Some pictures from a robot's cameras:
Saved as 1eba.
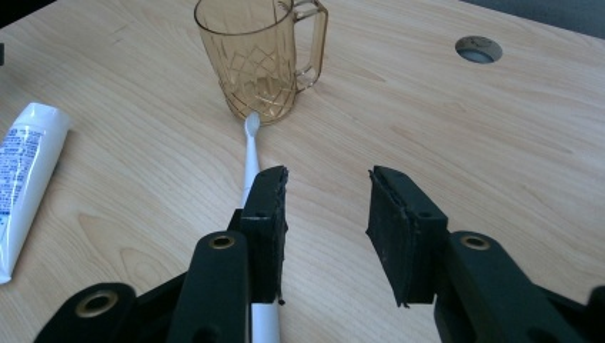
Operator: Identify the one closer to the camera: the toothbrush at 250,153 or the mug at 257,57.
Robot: The mug
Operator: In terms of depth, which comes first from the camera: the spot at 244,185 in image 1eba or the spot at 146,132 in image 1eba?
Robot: The spot at 244,185 in image 1eba
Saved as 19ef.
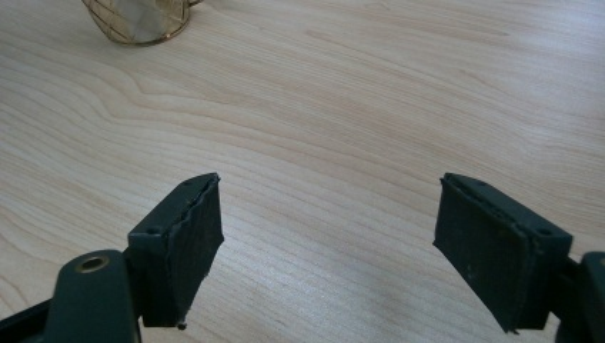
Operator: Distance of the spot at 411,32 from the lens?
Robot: 238 mm
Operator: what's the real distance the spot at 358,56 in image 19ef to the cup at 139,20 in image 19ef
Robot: 161 mm
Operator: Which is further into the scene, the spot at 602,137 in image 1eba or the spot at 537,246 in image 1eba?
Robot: The spot at 602,137 in image 1eba
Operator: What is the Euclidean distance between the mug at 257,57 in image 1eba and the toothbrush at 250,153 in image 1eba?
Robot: 83 mm
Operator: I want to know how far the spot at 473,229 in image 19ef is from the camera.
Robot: 80 mm
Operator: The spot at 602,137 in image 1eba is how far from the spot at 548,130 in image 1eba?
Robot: 42 mm
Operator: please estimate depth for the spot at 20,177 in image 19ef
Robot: 172 mm
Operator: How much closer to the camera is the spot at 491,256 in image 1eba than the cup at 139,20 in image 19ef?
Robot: 159 mm
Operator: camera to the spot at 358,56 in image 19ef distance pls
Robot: 223 mm
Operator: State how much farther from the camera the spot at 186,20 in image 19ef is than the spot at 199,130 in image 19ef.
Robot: 59 mm
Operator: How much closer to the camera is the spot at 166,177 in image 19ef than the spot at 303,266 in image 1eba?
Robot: 58 mm
